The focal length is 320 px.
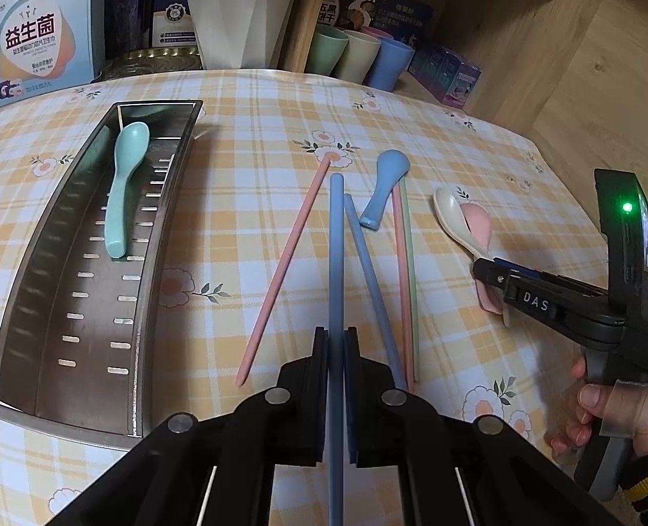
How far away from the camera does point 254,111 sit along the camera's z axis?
13.39 inches

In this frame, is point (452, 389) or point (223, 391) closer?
point (223, 391)

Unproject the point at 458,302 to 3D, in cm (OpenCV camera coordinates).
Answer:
(10.9, 3.3, 23.9)

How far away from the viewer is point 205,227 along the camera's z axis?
0.222 m

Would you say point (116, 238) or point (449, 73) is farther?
point (449, 73)

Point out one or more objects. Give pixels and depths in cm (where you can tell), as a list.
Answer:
- white flower pot (239, 18): 31.9 cm
- green spoon (118, 200): 19.3 cm
- blue chopstick (337, 247)
- long steel tray (20, 304)

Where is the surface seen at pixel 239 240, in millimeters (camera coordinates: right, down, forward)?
(-62, -16, 223)

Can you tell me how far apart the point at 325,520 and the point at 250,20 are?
1.698ft

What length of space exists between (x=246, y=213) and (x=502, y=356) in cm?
23.5

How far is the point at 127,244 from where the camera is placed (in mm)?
196

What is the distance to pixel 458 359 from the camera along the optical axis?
0.206 meters

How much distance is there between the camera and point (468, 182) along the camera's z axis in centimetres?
36.4

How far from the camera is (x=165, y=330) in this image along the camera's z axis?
0.560 ft

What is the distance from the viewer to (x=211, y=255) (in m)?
0.210

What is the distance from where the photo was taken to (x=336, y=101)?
1.314 feet

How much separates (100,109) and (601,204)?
0.498m

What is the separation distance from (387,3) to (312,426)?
0.797m

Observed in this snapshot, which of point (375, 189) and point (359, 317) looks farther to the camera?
point (375, 189)
